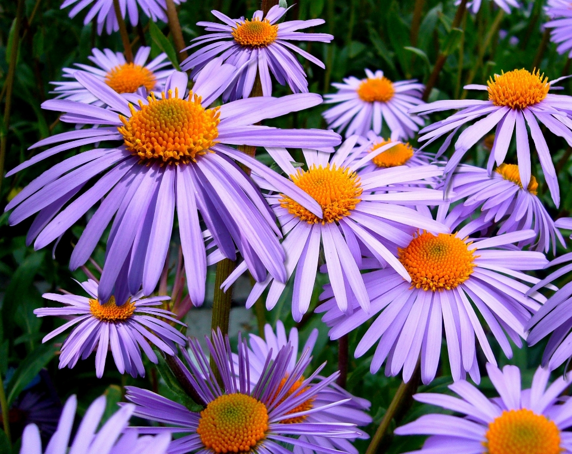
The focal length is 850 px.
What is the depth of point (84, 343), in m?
0.182
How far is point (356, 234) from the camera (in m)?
0.172
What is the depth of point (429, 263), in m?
0.176
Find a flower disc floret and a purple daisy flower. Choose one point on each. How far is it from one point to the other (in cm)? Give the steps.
Flower disc floret: pixel (170, 129), depth ≈ 15.3 cm
Purple daisy flower: pixel (165, 179), depth ≈ 14.9 cm
Gap across the image ≈ 0.9 cm
Depth gap = 15.3 - 14.9 = 0.4 cm
Distance = sqrt(gap across the image^2 + depth gap^2) = sqrt(0.9^2 + 0.4^2) = 1.0 cm
